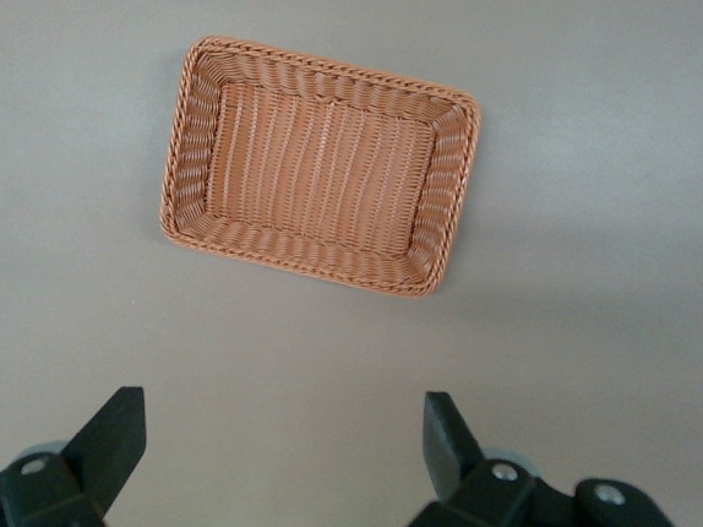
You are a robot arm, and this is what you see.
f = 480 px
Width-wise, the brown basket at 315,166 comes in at 24.4 cm.
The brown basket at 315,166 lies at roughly 60.6 cm from the camera.
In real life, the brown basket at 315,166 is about 34.4 cm long.
